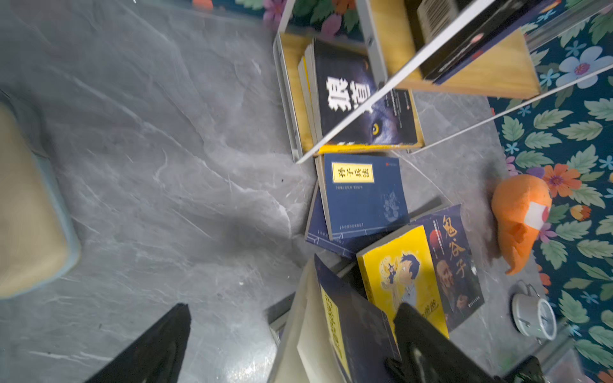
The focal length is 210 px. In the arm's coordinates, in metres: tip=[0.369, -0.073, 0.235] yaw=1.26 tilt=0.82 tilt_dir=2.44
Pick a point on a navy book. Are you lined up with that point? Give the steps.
Navy book: pixel (345, 248)
Where the gripper would land if lowered vertically: (230, 278)
Gap right in the picture: about 0.173 m
Gap up in the picture: about 0.038 m
Picture right, in the arm's axes = (cos(yaw), sin(yaw)) = (cos(1.26), sin(1.26)) = (0.306, 0.952)
Picture up, in the arm's axes = (-sin(yaw), cos(yaw)) = (-0.952, 0.306)
Move = gap right * picture right + gap up * picture up = 0.173 * (0.306, 0.952) + 0.038 * (-0.952, 0.306) = (0.017, 0.176) m
New position = tip + move = (0.369, -0.073) + (0.017, 0.176) = (0.386, 0.103) m
Length of the move = sqrt(0.017^2 + 0.176^2) = 0.177 m
Lined up (within 0.02 m)? 0.177 >= 0.02, so no
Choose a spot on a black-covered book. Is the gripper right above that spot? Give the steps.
Black-covered book: pixel (337, 81)
Where the gripper would land if lowered vertically: (230, 278)
Gap right in the picture: about 0.132 m
Gap up in the picture: about 0.272 m
Picture right, in the arm's axes = (cos(yaw), sin(yaw)) = (cos(1.26), sin(1.26)) = (0.306, 0.952)
Picture up, in the arm's axes = (-sin(yaw), cos(yaw)) = (-0.952, 0.306)
Move = gap right * picture right + gap up * picture up = 0.132 * (0.306, 0.952) + 0.272 * (-0.952, 0.306) = (-0.219, 0.209) m
New position = tip + move = (0.369, -0.073) + (-0.219, 0.209) = (0.150, 0.136) m
Length of the move = sqrt((-0.219)^2 + 0.209^2) = 0.303 m
Lined up (within 0.02 m)? 0.303 >= 0.02, so no
